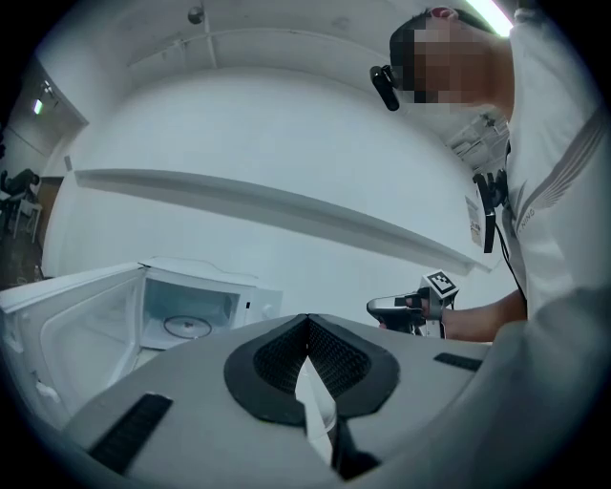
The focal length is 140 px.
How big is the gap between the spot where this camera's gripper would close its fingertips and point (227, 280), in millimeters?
407

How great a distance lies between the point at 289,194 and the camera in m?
0.74

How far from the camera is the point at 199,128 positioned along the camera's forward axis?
2.261 ft

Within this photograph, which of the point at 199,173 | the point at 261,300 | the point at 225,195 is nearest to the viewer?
the point at 261,300

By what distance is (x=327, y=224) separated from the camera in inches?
34.98

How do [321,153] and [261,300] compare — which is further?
[321,153]

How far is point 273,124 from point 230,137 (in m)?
0.29

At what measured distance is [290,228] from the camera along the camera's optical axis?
846mm

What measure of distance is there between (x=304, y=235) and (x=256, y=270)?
0.34 m

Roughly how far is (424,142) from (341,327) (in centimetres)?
192.2

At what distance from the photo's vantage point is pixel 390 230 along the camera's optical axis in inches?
35.10

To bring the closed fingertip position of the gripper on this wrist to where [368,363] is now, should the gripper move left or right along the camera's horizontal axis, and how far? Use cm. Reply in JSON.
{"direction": "right", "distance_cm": 1.9}

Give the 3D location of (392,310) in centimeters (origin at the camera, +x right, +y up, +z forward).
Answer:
(16.8, -12.9, 24.2)

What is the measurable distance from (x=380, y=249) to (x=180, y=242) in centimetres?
130.2

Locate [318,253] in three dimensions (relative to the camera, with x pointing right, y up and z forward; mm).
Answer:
(70, -51, 851)

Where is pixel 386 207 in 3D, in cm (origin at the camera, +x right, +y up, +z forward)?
(48.4, 22.7, 79.8)

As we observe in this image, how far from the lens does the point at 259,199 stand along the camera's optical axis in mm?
842

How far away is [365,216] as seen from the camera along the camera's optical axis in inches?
31.12

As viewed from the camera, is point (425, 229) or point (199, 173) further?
point (425, 229)

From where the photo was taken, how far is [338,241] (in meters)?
0.88

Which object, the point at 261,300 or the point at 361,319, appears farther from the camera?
the point at 361,319

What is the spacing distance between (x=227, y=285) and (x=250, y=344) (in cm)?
40.8

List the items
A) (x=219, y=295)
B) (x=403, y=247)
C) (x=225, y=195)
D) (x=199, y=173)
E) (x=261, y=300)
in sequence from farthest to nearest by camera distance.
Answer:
(x=403, y=247)
(x=225, y=195)
(x=199, y=173)
(x=219, y=295)
(x=261, y=300)

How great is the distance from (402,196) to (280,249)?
34.45 inches

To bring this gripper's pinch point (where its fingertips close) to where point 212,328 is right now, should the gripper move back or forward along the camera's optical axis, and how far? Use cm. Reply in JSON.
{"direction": "forward", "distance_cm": 34.9}

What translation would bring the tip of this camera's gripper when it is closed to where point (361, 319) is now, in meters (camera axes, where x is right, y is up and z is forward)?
(0.338, -0.420, 0.712)

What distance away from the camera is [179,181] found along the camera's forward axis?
2.447ft
